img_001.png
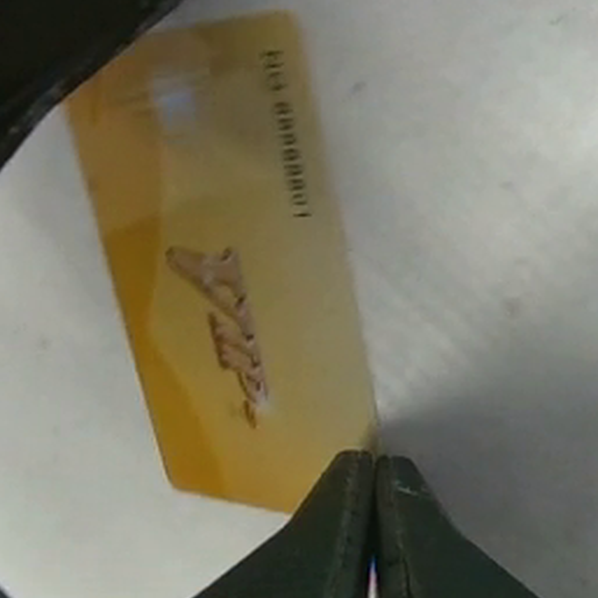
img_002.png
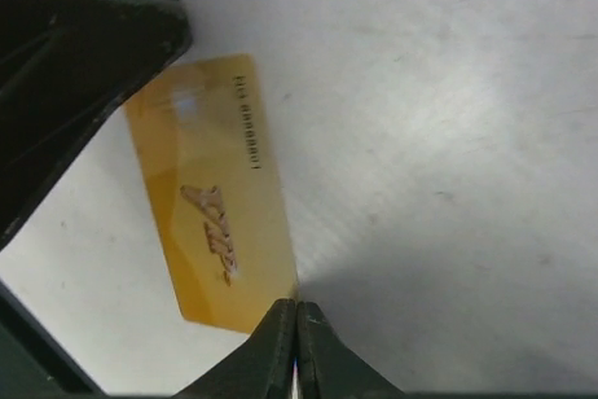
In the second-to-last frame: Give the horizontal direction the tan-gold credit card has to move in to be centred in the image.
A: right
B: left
A
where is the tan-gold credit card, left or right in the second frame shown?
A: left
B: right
A
